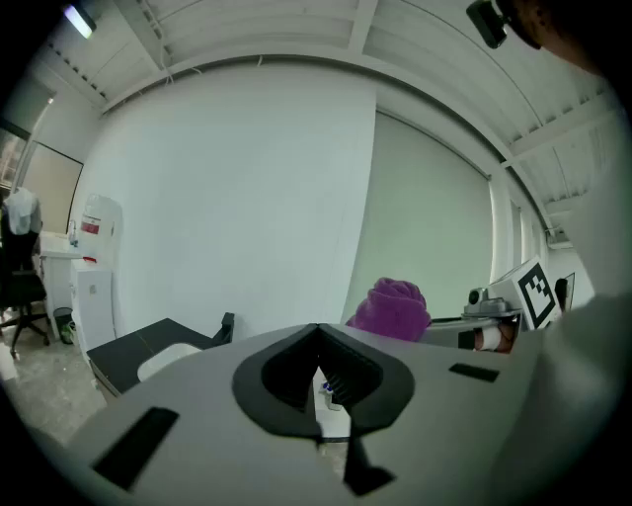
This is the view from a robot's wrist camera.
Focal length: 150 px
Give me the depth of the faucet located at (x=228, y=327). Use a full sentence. The z-distance from the camera to the faucet located at (x=228, y=327) is 550 millimetres.
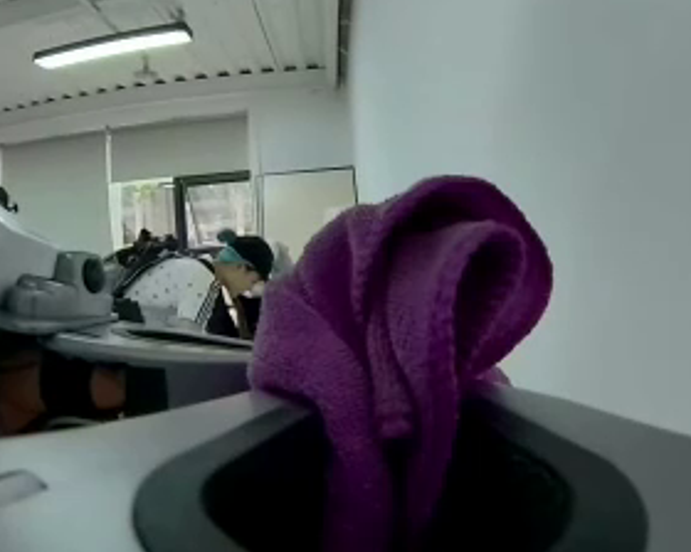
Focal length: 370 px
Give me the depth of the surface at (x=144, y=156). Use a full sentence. The z-distance from the camera to the surface at (x=144, y=156) is 3956 millimetres.
